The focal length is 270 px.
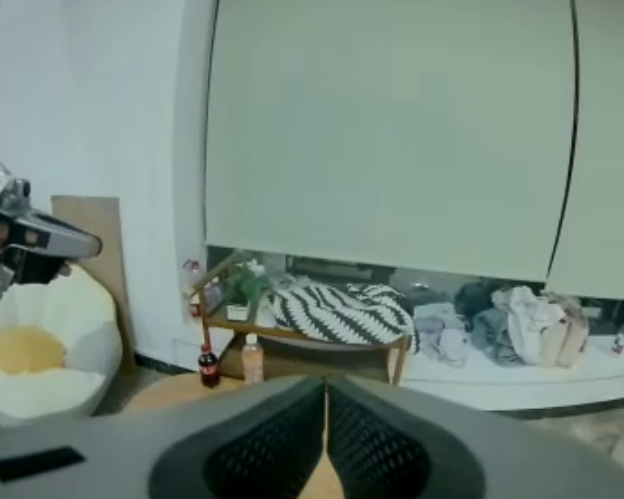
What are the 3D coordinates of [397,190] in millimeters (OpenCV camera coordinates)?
(360, -251, 1116)

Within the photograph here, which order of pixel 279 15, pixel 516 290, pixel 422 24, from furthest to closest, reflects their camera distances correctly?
pixel 516 290, pixel 279 15, pixel 422 24

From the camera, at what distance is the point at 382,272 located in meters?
1.435

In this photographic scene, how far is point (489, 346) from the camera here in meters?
1.145

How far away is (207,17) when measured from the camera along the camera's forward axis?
102.8cm

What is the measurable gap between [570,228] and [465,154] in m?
0.657

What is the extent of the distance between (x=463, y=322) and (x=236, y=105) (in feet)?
4.914

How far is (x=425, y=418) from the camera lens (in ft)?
0.216

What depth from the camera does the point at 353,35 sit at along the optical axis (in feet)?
3.194

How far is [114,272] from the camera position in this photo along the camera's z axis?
1.287 m

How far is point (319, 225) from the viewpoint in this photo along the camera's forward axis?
1.220 metres

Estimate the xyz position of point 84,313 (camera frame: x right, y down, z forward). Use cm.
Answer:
(-116.1, 32.7, 116.4)

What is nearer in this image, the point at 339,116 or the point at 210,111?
the point at 339,116

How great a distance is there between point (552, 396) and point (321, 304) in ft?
4.454

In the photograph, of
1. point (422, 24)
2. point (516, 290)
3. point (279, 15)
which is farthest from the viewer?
point (516, 290)

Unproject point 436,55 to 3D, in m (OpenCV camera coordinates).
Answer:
(0.510, -0.813, 0.929)

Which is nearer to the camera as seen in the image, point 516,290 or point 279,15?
point 279,15

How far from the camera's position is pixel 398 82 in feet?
3.262

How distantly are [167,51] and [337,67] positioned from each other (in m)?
0.734

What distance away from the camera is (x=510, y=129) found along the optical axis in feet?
3.105

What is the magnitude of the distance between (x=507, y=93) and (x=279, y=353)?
1.476 meters

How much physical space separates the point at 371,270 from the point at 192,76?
129.4cm
